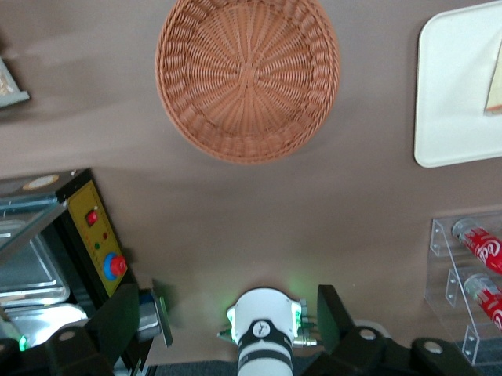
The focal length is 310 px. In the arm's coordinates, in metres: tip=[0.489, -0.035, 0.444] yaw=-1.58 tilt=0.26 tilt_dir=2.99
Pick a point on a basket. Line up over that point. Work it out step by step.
Basket: pixel (248, 68)
Spot straight below the gripper: (253, 123)
Error right in the image ≈ -0.008 m
Error up in the image ≈ 0.095 m
Image right, in the arm's axes = (cos(yaw), sin(yaw)) = (cos(-1.58), sin(-1.58)) = (-0.009, -1.000)
Image up, in the arm's axes = (-sin(yaw), cos(yaw)) = (1.000, -0.009)
Move = error right · image right + error up · image up = -0.008 · (-0.009, -1.000) + 0.095 · (1.000, -0.009) = (0.095, 0.007) m
Target = tip + move = (0.489, -0.035) + (0.095, 0.007) = (0.584, -0.028) m
Length of the move = √(0.095² + 0.007²) = 0.095 m
Lined up to begin with (within 0.02 m)? 0.095 ≥ 0.02, so no
